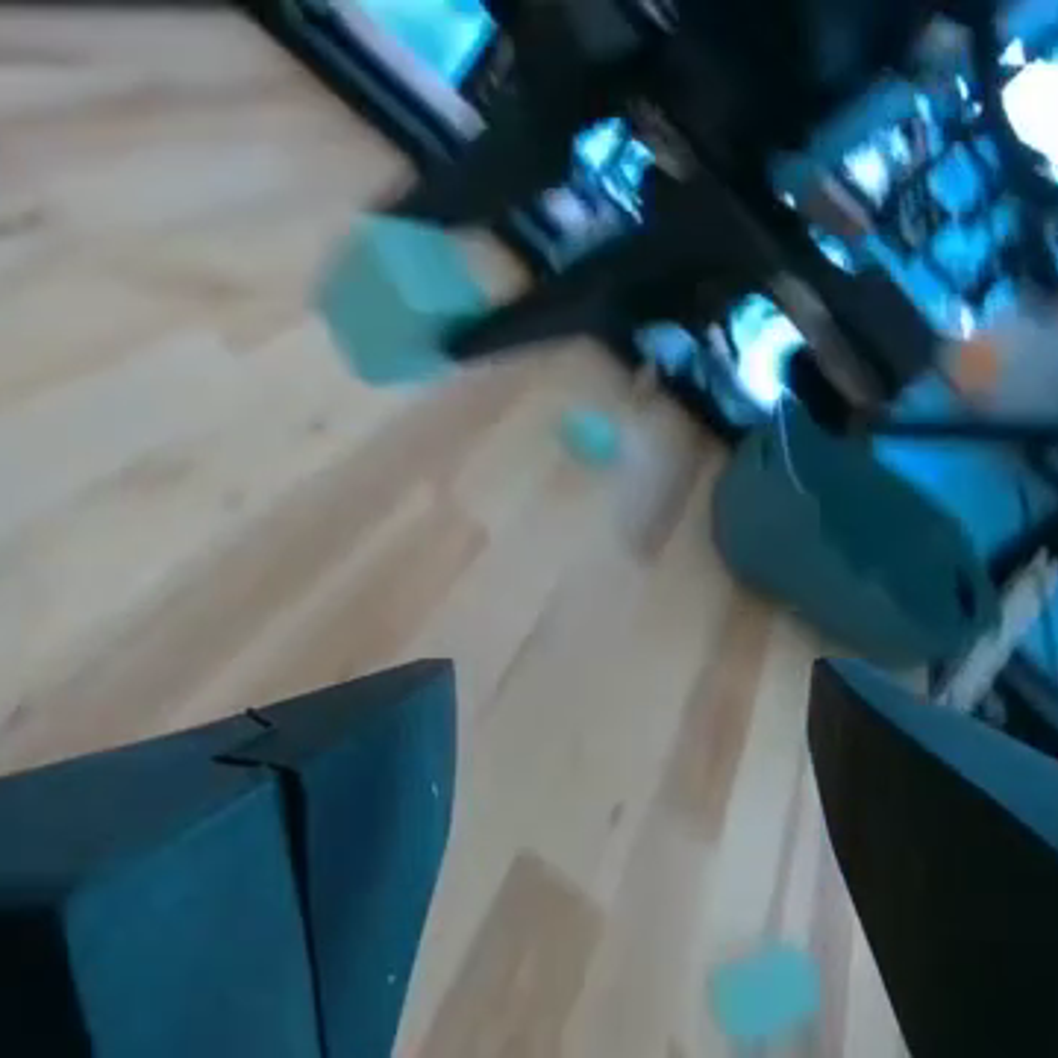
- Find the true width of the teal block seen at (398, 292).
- In reality, the teal block seen at (398, 292) is 3.2 cm wide.
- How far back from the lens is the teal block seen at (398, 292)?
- The distance from the camera to the teal block seen at (398, 292) is 22.5 cm.
